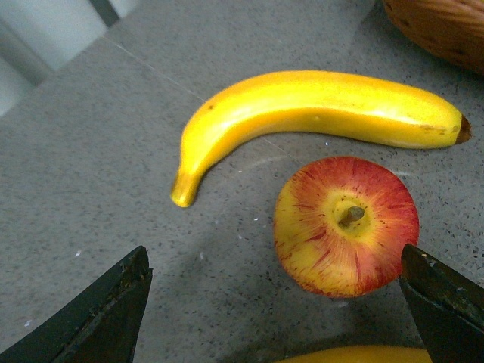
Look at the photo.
Prompt: Should a stitched panorama frame go on the right or left edge to reveal more space on the banana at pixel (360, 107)'s side of the gripper?
A: left B: right
Response: B: right

Prompt: Relative to the banana, is a rightward gripper move in the camera view a move toward or away from it?
A: away from B: toward
Response: B: toward

